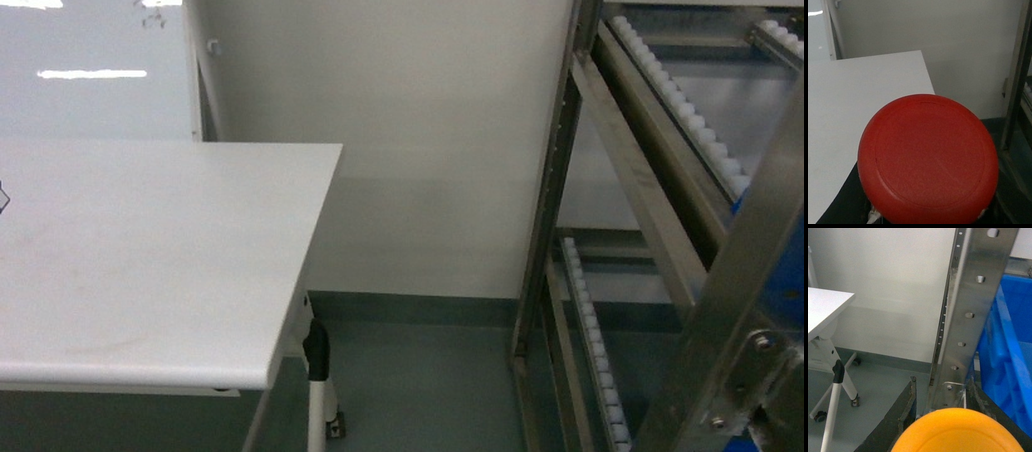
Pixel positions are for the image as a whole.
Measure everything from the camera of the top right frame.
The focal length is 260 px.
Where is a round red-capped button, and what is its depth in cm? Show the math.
Location: (928, 162)
Edge pixels: (856, 163), (998, 163)
Apparent size = 998 - 856 = 142 px
Real size: about 3.6 cm
Distance = focal length * real size / apparent size = 260 * 3.6 / 142 = 6.6 cm
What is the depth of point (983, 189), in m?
0.062
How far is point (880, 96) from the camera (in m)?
0.571
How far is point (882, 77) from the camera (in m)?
0.629
